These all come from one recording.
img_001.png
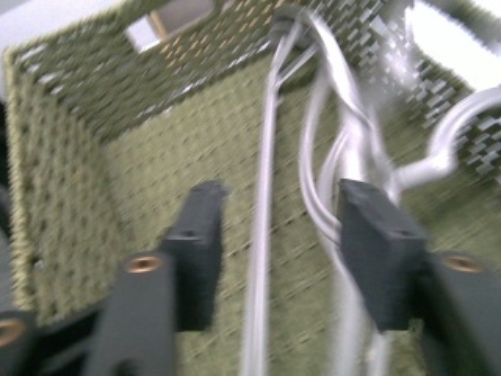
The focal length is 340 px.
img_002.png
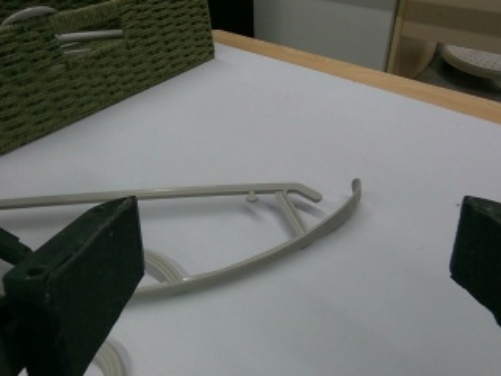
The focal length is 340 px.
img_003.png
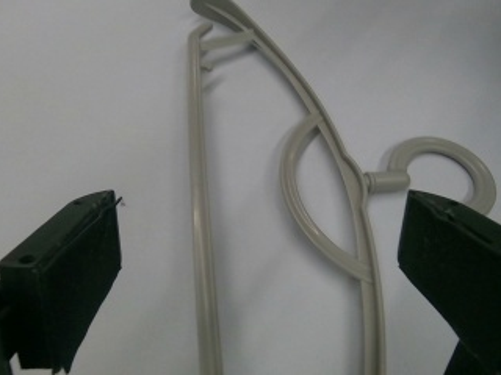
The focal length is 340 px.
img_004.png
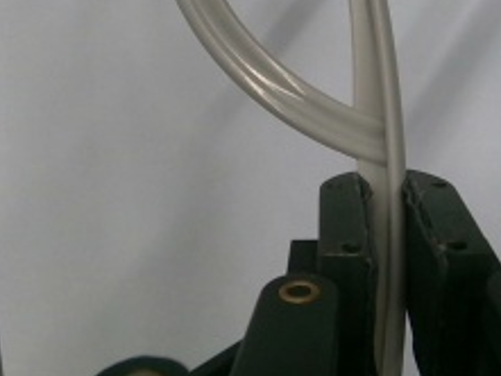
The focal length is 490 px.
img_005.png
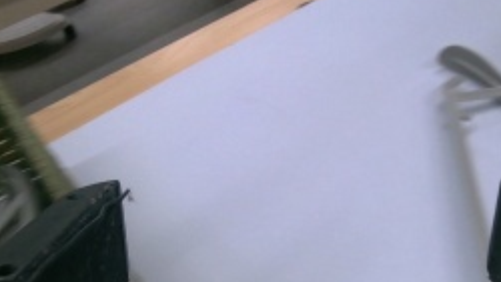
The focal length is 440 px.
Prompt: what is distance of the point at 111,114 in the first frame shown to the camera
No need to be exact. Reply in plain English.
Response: Estimated at 33 cm.

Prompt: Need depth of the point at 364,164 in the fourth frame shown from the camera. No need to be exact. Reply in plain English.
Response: Close to 12 cm.

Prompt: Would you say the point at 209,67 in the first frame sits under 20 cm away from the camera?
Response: no

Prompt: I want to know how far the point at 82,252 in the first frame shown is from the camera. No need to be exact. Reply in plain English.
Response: Maybe 20 cm.

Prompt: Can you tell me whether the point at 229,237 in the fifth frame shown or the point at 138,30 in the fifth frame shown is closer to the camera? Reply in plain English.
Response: The point at 229,237 in the fifth frame shown is closest.

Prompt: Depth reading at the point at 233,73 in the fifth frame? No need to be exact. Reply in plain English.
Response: About 49 cm.

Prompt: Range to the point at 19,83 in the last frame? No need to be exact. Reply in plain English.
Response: 167 cm, roughly.

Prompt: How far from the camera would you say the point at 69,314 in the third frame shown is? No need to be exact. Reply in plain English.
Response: I'd say 7 cm.

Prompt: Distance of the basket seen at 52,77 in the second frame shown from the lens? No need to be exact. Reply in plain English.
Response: Its depth is about 41 cm.

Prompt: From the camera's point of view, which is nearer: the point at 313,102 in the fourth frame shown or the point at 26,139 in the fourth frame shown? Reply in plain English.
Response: Should be the point at 313,102 in the fourth frame shown.

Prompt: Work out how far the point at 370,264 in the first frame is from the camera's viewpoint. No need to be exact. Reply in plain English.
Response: Somewhere near 8 cm.

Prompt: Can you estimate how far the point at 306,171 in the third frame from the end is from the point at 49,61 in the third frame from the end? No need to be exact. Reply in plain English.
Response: My estimate is 25 cm.

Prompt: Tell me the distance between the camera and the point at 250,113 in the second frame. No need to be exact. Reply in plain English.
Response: 43 cm.

